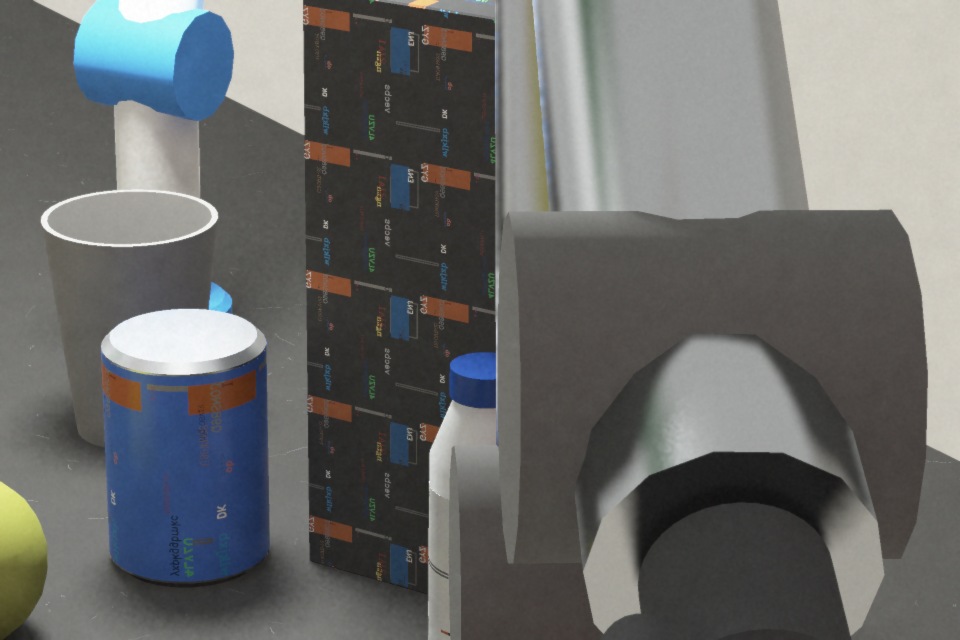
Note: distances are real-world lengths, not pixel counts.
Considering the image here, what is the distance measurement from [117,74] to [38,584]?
1.137 feet

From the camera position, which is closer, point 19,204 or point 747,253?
point 747,253

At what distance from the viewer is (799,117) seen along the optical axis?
4.932 m

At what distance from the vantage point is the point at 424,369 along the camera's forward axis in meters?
1.126

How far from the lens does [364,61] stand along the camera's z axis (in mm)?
1092

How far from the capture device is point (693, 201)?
586mm

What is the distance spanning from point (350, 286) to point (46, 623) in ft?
0.656

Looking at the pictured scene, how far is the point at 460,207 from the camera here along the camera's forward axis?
1.090m

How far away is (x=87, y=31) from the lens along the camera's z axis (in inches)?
53.32

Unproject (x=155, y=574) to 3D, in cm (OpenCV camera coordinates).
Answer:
(-14.6, 11.5, 116.4)

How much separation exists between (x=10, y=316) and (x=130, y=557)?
35.1cm

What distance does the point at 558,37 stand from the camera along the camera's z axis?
0.632 metres

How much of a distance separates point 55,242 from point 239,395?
180 millimetres

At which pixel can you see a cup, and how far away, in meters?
[122, 275], 1.263 meters

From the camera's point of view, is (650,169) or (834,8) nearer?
(650,169)

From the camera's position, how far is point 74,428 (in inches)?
52.52

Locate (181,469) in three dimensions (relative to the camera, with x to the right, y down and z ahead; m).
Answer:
(-0.132, 0.066, 1.143)

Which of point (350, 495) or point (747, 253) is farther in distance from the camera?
point (350, 495)
